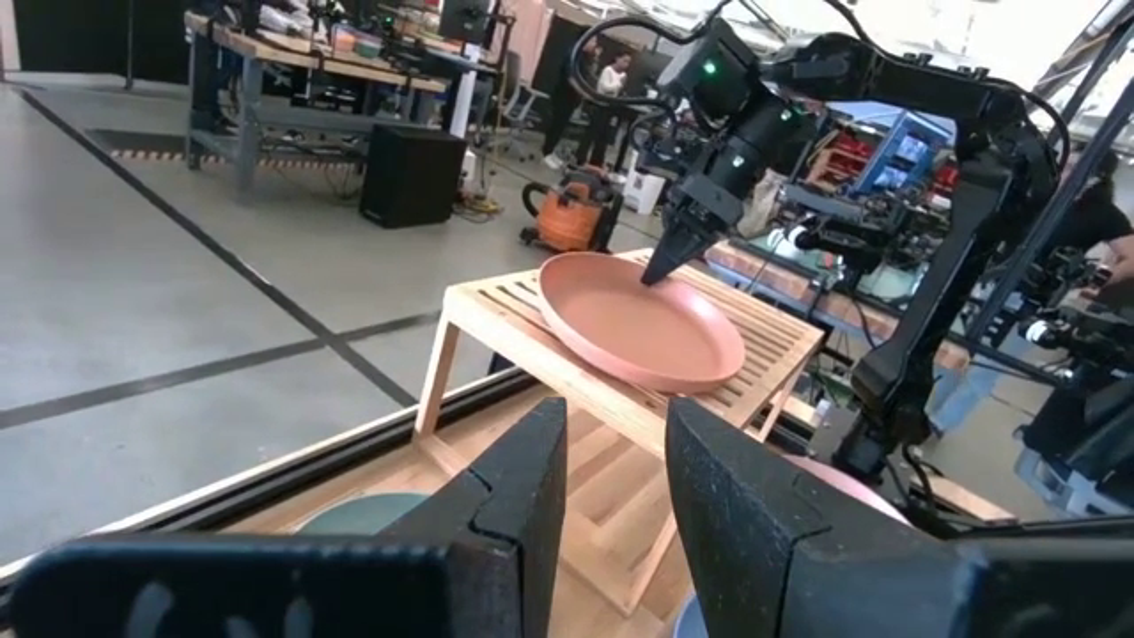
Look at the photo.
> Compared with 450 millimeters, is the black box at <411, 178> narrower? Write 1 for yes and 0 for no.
0
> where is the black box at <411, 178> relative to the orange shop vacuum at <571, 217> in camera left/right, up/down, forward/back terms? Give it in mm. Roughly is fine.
Left: 954 millimeters, up: 196 millimeters, back: 215 millimeters.
